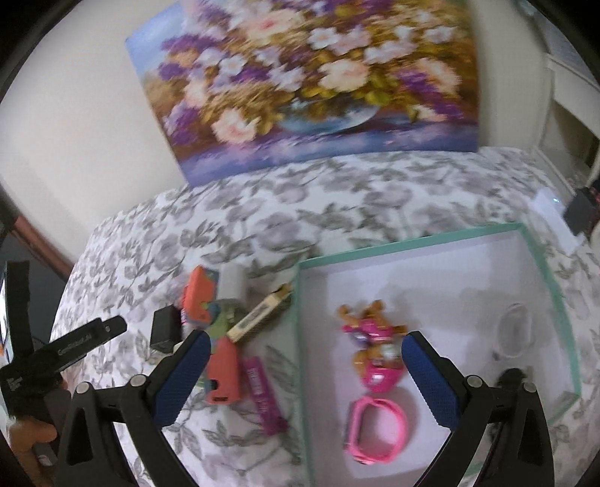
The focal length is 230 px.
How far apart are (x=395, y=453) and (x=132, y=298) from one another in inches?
16.49

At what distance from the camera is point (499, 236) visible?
0.208m

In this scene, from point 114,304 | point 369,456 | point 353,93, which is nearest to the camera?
point 369,456

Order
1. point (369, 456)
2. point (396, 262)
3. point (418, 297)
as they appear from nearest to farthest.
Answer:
point (369, 456)
point (418, 297)
point (396, 262)

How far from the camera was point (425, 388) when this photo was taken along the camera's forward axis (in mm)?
76

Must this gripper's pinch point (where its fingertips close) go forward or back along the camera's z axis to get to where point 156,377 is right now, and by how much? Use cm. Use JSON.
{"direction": "back", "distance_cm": 6.4}

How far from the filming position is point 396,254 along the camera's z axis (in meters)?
0.229

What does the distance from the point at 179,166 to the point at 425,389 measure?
52.0 cm

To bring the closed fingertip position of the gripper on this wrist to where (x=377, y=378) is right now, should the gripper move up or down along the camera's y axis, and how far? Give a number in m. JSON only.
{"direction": "down", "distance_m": 0.049}

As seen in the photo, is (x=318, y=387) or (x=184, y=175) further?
(x=184, y=175)

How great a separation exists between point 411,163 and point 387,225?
0.152 meters

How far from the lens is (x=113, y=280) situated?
1.163 feet

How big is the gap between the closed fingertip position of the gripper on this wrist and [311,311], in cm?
10.1

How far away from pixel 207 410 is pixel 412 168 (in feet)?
1.423

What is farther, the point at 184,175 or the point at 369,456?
the point at 184,175

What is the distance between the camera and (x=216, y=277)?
270 millimetres

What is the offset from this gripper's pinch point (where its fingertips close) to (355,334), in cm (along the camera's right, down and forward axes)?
(4.1, 2.2, 5.3)

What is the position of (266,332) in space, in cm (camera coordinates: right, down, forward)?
(-3.9, 7.1, 23.3)

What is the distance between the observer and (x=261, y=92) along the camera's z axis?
29.4cm

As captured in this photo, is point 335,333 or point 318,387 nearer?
point 318,387

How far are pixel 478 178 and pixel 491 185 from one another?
2.7cm

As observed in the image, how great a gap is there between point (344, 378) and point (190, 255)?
0.278m

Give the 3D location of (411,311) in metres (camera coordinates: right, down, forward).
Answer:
(0.105, 0.046, 0.205)

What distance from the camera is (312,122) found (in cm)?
33.2

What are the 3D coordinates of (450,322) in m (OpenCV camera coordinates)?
(0.143, 0.057, 0.188)

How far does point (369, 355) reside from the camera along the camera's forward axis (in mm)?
165

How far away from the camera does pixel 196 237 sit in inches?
13.56
